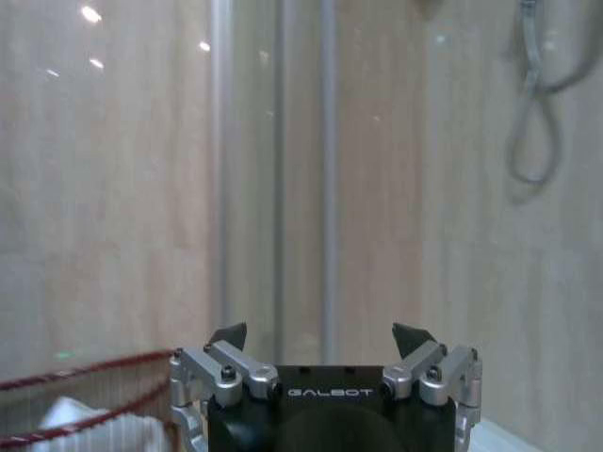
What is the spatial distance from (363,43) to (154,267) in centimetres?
88.8

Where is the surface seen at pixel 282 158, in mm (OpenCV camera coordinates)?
(-72, -162, 940)

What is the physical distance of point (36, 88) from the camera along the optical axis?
65.8 cm

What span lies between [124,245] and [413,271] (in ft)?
3.237

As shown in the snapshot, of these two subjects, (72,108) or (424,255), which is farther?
(424,255)

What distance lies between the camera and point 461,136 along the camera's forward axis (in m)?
1.083

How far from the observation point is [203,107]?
82.3 cm

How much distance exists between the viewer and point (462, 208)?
3.505 feet

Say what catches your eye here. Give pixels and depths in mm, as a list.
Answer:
- hose (532, 94): 910 mm

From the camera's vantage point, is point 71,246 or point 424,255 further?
point 424,255

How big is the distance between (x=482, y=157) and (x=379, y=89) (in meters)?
0.398

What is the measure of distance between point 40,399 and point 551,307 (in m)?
1.289

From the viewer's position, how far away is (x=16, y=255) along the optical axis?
25.37 inches

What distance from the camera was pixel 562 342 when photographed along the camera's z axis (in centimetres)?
83.0

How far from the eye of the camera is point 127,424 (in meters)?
0.582

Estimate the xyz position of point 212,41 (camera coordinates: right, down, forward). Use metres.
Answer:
(-0.249, -0.375, 0.815)

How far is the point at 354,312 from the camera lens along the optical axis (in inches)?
42.25
